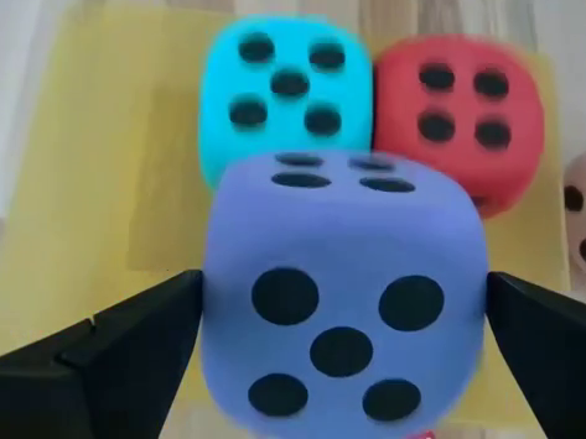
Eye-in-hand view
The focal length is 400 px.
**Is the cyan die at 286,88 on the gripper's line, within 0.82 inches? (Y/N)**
N

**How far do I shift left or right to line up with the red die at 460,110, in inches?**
right by 2.3 inches

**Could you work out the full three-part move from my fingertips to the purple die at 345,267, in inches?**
left by 0.1 inches, up by 0.4 inches and back by 0.3 inches

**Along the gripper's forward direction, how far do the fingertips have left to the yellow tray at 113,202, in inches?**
5.5 inches

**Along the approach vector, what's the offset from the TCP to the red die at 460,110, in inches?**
3.6 inches

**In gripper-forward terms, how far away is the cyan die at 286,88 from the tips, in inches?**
3.7 inches

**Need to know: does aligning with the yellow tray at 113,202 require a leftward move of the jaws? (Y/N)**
Y

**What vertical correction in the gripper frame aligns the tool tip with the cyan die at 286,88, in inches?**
up by 1.8 inches

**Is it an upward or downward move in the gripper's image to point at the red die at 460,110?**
up

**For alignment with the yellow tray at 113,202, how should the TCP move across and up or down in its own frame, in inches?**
left by 5.2 inches and down by 0.9 inches

